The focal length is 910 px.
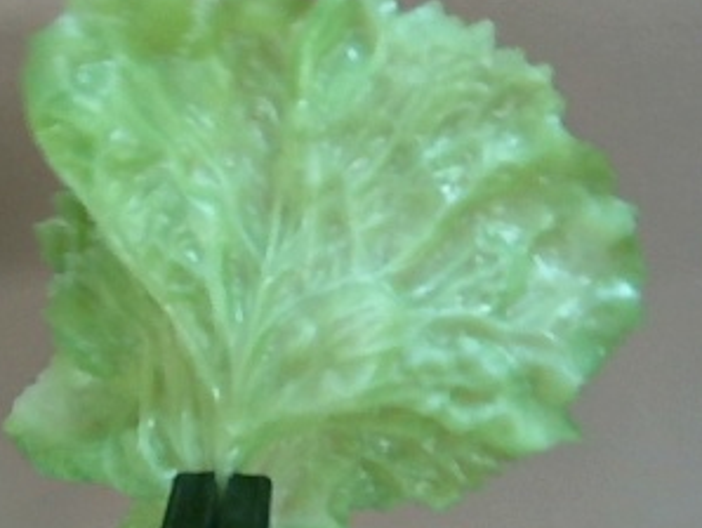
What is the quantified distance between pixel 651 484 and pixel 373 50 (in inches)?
8.92

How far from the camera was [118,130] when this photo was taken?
0.140 m

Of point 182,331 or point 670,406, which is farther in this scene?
point 670,406

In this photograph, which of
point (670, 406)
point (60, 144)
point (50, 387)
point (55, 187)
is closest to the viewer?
point (60, 144)

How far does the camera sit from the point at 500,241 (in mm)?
157

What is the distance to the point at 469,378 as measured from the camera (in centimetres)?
15.7

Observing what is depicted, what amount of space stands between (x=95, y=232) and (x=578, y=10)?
0.146 m

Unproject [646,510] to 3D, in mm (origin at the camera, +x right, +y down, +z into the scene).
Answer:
(101, 84, 326)

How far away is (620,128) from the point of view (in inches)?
10.03

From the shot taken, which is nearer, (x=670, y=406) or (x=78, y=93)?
(x=78, y=93)

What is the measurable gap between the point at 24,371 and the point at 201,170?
0.474 ft

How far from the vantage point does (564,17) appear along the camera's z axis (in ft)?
0.777

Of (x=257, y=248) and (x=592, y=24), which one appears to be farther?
(x=592, y=24)

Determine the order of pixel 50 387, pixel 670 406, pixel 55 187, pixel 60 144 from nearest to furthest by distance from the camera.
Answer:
1. pixel 60 144
2. pixel 50 387
3. pixel 55 187
4. pixel 670 406

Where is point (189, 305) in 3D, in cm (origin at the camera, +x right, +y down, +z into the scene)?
(-2.6, 0.6, 14.3)

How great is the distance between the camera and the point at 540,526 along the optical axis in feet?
1.057

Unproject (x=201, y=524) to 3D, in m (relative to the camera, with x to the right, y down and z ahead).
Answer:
(-0.023, 0.040, 0.142)

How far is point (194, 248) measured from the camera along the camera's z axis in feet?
0.467

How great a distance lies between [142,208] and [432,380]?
0.055 metres

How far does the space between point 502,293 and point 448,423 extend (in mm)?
24

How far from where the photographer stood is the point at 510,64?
15.4cm

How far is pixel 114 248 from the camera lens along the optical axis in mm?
142

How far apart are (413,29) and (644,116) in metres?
0.126
